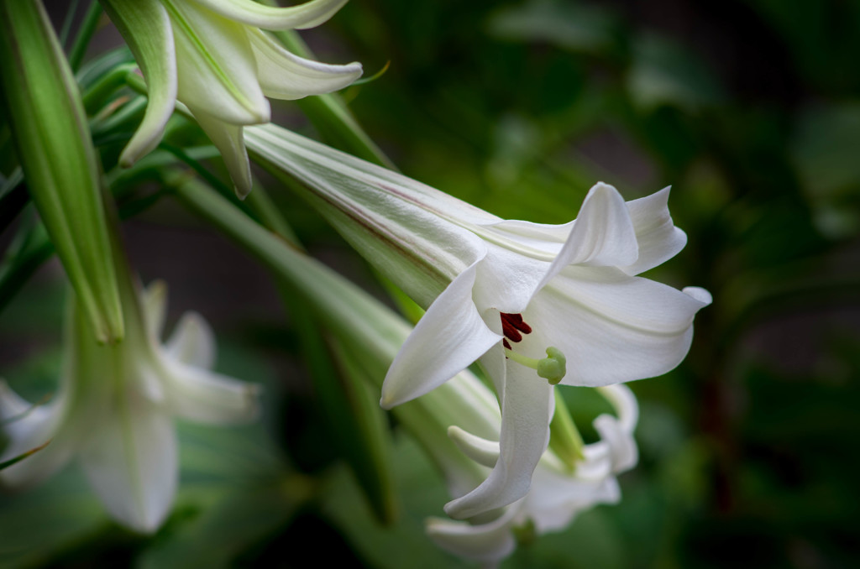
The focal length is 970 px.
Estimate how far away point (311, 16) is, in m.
0.290
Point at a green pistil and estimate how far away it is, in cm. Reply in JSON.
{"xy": [543, 365], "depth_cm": 29.9}
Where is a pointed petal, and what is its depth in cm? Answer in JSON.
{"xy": [612, 325], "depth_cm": 32.2}
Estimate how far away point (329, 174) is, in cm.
32.5
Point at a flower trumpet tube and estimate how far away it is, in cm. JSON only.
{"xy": [505, 293], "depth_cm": 30.8}
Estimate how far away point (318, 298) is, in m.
0.397
